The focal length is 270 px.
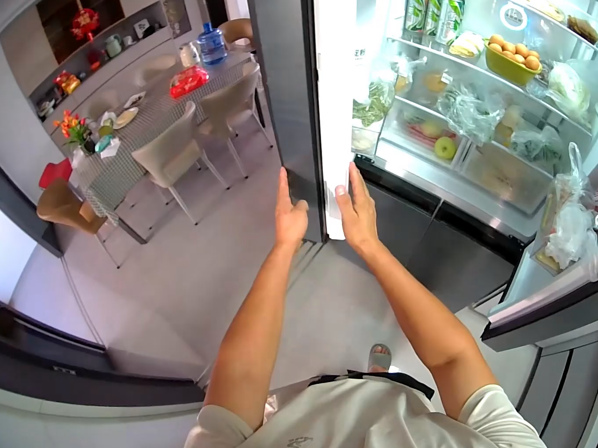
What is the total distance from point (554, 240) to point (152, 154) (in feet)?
5.687

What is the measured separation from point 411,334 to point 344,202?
0.256m

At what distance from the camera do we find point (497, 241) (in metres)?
0.765

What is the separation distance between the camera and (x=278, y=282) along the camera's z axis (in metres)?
0.464

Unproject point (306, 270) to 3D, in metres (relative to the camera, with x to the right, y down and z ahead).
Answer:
(0.042, 0.277, 1.604)

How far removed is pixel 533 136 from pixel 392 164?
1.681 ft

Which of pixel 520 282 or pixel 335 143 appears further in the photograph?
pixel 520 282

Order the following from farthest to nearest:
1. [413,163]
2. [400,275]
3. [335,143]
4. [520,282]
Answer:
1. [413,163]
2. [520,282]
3. [335,143]
4. [400,275]

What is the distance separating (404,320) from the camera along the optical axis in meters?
0.410

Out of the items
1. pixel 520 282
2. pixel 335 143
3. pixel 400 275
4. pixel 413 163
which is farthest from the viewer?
pixel 413 163

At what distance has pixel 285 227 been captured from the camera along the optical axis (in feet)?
1.648

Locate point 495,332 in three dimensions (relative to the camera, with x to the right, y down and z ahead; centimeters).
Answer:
(50.6, 29.1, 53.0)

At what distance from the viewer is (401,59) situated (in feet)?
2.321

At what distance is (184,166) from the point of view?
5.219 ft

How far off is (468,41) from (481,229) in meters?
0.650

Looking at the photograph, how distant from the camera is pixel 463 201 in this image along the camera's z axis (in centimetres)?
80.7

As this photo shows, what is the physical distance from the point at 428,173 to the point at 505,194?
29.1 centimetres

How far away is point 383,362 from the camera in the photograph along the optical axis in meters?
1.252

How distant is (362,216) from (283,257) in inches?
6.23

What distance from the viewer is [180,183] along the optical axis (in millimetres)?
2160

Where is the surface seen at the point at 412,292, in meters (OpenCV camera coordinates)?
(0.182, 0.112, 0.402)
